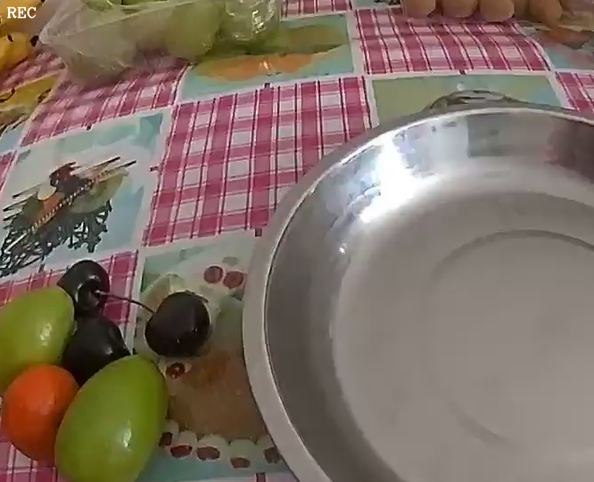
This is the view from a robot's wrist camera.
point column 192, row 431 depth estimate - 20 centimetres
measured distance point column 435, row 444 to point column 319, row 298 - 7 centimetres
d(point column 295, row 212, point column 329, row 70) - 16 centimetres
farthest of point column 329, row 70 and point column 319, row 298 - point column 329, row 70
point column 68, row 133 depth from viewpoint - 36 centimetres
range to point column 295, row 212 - 22 centimetres
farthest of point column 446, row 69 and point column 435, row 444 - point column 446, row 69
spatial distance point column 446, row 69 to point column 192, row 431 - 26 centimetres
